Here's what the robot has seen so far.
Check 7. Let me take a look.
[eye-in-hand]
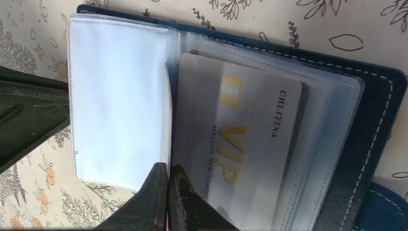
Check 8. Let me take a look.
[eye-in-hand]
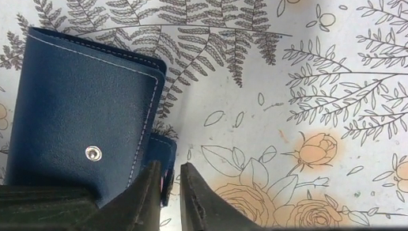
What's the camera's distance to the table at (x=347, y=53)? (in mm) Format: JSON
{"answer_mm": 174}
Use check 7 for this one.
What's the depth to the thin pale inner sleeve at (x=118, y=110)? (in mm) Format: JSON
{"answer_mm": 175}
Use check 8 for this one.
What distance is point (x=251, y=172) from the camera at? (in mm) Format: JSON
{"answer_mm": 188}
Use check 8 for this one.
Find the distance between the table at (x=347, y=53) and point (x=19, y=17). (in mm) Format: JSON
{"answer_mm": 175}
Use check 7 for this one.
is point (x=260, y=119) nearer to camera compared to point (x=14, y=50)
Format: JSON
{"answer": true}
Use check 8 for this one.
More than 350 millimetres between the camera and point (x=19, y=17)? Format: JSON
{"answer": false}
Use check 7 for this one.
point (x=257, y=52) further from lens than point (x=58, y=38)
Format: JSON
{"answer": false}
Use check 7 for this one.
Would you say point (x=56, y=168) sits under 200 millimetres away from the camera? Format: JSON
{"answer": false}
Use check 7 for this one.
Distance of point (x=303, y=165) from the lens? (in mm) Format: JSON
{"answer_mm": 135}
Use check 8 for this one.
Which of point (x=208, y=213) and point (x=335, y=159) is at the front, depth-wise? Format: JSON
{"answer": "point (x=208, y=213)"}
